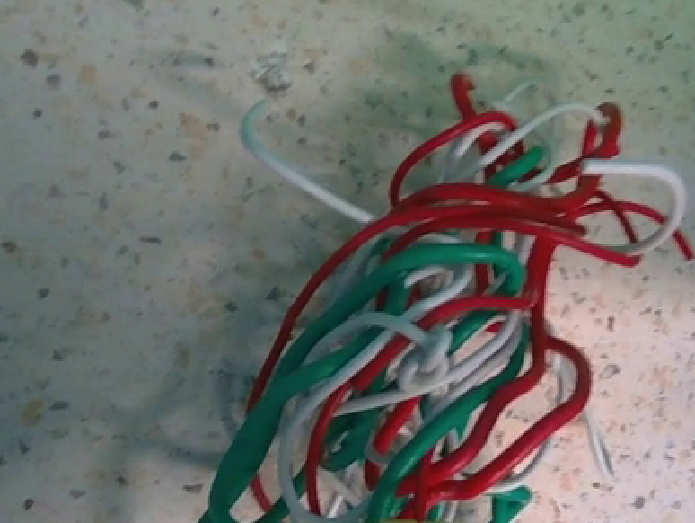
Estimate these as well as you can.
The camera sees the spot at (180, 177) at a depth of 12.5 centimetres.
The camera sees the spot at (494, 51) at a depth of 15.7 centimetres.
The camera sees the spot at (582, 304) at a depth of 16.6 centimetres.
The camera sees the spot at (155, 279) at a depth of 12.2 centimetres.
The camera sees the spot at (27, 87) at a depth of 11.5 centimetres.
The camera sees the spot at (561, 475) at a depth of 16.1 centimetres.
